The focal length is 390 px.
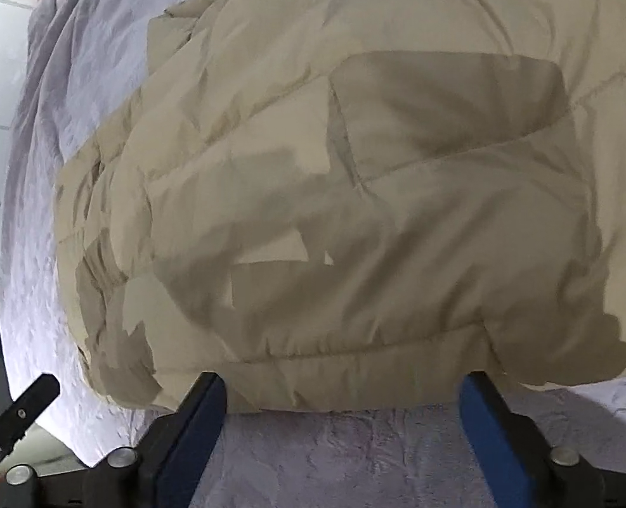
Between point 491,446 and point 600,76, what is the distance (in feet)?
0.453

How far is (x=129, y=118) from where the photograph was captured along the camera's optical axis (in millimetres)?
324

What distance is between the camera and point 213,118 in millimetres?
237

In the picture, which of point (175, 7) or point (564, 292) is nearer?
point (564, 292)

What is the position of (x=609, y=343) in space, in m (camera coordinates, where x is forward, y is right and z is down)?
(0.103, 0.100, 0.029)

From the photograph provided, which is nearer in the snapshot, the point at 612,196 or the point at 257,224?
the point at 612,196

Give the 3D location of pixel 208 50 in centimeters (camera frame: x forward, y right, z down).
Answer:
(26.2, -8.0, -15.4)

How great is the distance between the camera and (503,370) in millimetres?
127

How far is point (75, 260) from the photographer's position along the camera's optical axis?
35.1cm

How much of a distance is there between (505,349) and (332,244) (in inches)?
3.29

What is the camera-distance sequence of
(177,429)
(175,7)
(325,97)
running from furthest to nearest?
(175,7) → (325,97) → (177,429)

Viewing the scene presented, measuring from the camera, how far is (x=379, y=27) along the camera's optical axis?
0.174 metres

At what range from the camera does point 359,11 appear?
0.600 feet

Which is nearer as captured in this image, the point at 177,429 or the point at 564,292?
the point at 177,429

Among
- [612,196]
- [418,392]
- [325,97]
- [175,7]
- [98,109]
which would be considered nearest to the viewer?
[612,196]

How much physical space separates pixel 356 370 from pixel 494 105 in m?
0.122

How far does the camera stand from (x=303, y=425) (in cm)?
19.0

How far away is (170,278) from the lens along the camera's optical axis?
243 mm

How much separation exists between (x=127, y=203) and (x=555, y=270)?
11.46 inches

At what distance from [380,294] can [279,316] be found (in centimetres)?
5.3

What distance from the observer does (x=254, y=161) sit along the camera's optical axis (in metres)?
0.207

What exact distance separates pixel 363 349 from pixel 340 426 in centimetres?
5.0

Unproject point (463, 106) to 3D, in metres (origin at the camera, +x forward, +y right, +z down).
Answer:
(0.143, 0.059, -0.060)
